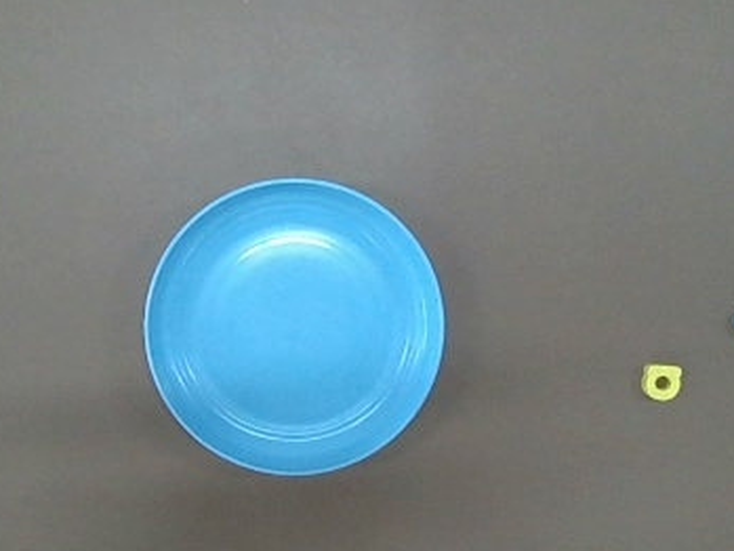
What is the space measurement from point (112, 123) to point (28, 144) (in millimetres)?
58

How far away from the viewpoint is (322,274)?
55.3 centimetres

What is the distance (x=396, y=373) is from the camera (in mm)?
559

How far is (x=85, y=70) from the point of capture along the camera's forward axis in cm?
52.9

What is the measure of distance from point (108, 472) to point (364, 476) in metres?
0.179

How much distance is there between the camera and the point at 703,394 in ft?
1.951

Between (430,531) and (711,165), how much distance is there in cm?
32.1

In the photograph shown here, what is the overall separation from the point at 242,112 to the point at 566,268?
0.246 m

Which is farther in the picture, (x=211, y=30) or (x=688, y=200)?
(x=688, y=200)

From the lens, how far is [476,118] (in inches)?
22.12

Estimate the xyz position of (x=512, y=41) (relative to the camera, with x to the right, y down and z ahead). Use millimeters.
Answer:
(96, -157, 560)

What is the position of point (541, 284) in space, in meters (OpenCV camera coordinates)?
(0.119, 0.007, 0.576)

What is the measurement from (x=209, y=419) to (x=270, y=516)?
0.085 m

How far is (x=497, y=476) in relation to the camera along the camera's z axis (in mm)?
582

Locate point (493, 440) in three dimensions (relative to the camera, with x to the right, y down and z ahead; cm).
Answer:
(8.7, 11.6, 58.0)

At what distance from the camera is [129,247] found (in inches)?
21.32

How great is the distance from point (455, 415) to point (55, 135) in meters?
0.333

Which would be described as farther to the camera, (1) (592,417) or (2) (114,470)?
(1) (592,417)

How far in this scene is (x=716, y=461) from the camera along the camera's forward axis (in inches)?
23.61

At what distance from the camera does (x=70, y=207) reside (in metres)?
0.535
